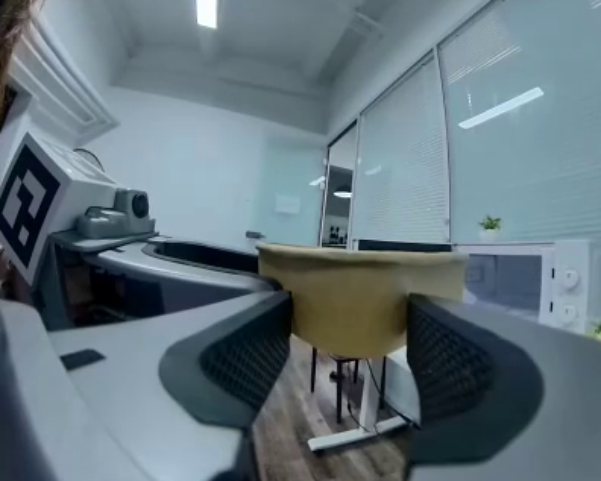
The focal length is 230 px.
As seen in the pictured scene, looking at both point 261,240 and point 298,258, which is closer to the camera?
point 298,258

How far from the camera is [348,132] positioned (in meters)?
2.32

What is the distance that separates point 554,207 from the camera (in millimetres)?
490

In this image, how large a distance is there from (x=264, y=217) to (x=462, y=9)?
8.772 ft

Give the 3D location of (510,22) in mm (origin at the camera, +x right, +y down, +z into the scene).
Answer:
(950, -967, 461)

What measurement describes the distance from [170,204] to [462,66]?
3003 mm

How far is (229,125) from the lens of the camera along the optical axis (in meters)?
2.59

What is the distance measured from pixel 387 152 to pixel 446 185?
2.168ft

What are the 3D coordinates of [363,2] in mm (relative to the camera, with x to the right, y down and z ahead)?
(508, -2226, 1373)

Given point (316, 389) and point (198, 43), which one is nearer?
point (316, 389)

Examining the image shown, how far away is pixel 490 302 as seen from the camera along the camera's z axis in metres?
0.70

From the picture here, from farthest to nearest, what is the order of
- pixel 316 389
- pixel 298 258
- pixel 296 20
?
pixel 296 20 > pixel 316 389 > pixel 298 258

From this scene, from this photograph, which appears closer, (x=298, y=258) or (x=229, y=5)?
(x=298, y=258)

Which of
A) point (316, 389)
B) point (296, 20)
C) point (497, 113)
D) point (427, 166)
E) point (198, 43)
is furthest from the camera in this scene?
point (198, 43)

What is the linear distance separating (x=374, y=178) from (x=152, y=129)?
2.67 meters

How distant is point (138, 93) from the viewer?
233.2 centimetres

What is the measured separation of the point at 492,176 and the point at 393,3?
209.5cm

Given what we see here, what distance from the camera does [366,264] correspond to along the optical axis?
98 millimetres

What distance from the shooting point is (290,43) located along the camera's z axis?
2.14 meters

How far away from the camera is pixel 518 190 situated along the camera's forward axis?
0.62m

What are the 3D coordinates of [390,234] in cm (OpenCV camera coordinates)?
(58.9, -2.5, 144.2)

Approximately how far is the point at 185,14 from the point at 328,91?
212.6 centimetres

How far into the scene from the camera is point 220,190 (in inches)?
103.82
